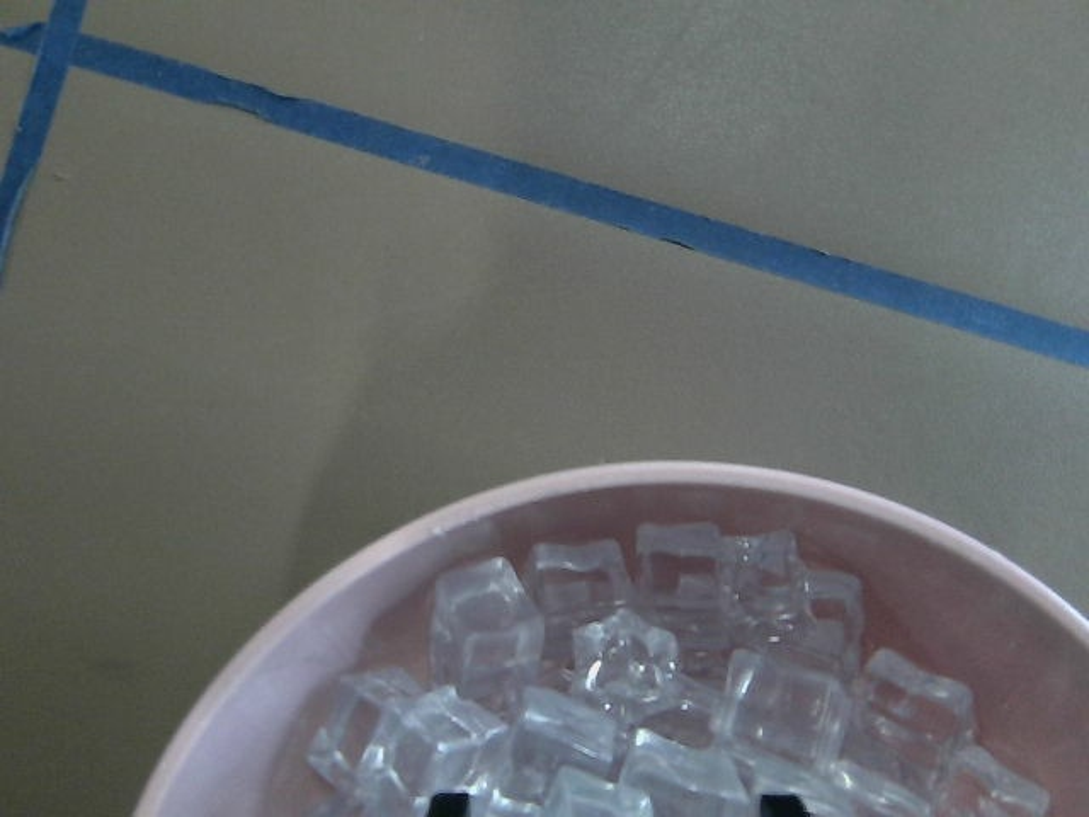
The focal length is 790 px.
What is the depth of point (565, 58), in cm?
22.7
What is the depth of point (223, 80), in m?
0.23
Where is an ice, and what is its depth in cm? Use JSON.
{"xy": [485, 622], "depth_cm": 18.5}
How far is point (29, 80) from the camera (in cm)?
23.0
